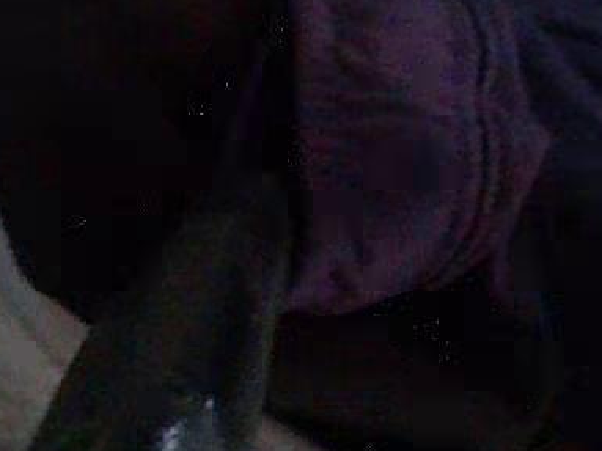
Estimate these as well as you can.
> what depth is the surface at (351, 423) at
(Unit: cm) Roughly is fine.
11 centimeters
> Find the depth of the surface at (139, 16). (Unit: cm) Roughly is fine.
10 centimeters
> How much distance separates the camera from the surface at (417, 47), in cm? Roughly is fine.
10 centimeters
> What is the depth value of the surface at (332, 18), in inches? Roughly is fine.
4 inches
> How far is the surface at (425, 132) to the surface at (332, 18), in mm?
24 millimeters
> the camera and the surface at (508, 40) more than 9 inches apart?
No
